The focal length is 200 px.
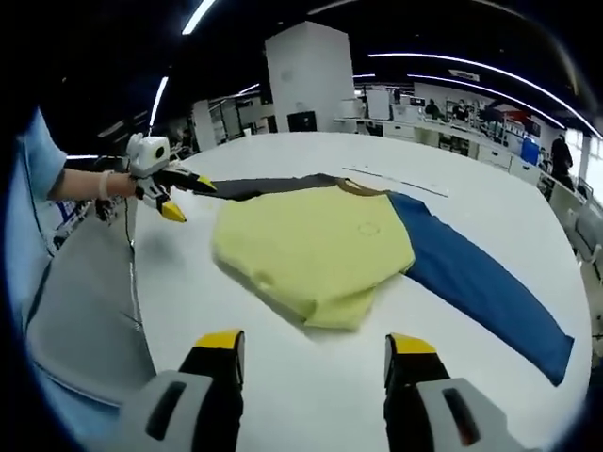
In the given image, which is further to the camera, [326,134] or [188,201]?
[326,134]

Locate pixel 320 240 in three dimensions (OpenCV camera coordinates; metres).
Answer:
(0.013, 0.001, 0.264)

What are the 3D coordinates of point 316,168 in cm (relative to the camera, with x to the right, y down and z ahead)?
(1.4, -20.6, 54.3)

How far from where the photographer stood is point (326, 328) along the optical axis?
0.569 feet

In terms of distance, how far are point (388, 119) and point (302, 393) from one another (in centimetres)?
252.3

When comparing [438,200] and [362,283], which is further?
[438,200]

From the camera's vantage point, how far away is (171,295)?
8.46 inches

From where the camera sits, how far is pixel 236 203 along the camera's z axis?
1.261 feet

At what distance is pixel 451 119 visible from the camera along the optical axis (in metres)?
3.387

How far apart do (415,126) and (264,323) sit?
2.329m

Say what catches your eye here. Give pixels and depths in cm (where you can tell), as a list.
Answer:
- blue sleeve (480,282)
- white pillar (311,75): 211.6 cm

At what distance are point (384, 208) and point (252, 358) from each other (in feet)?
0.960

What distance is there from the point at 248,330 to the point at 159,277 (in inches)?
7.55

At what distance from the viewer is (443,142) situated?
3319mm

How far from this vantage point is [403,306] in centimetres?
18.0

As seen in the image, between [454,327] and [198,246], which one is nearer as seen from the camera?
[454,327]

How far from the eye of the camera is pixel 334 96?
2365 mm

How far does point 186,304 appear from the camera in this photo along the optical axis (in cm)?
20.3
